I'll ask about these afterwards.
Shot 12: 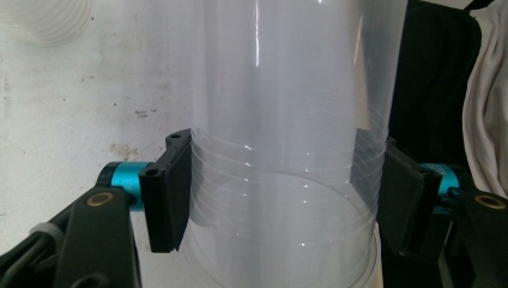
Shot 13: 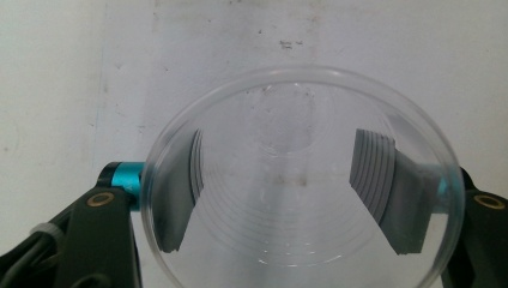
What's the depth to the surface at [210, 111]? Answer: 186 mm
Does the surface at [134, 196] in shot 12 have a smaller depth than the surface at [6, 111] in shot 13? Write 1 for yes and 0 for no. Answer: 1
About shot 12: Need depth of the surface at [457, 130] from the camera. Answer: 326 mm
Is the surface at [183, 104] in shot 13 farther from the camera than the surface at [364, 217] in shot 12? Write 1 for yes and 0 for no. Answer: 1
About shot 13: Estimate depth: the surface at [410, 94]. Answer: 181 mm
